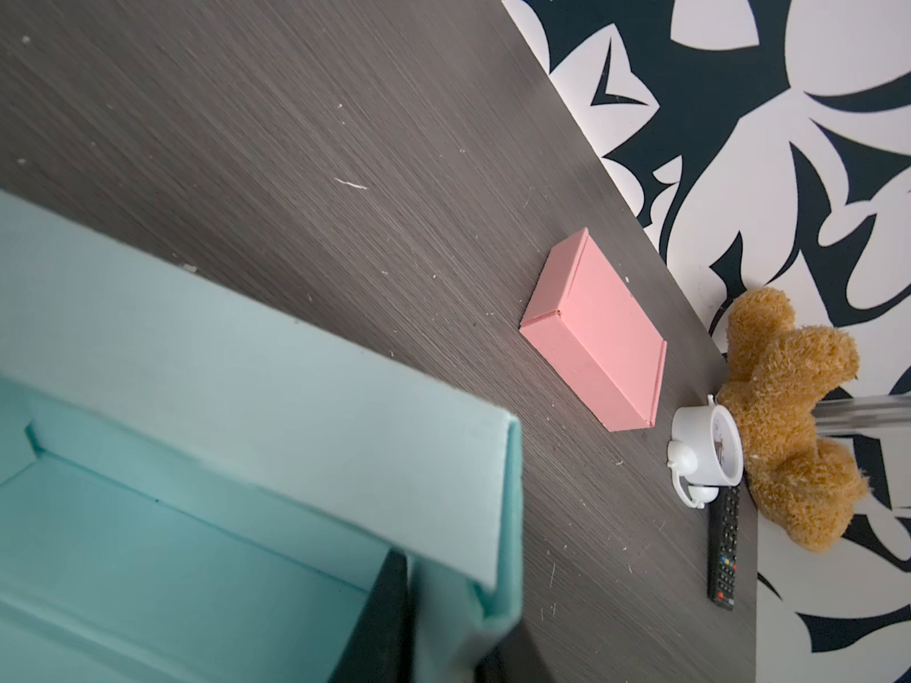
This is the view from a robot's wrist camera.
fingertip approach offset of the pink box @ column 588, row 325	224 millimetres
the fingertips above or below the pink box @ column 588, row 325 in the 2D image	below
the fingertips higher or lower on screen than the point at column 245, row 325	lower
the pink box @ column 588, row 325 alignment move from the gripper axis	right: 114 millimetres; down: 38 millimetres
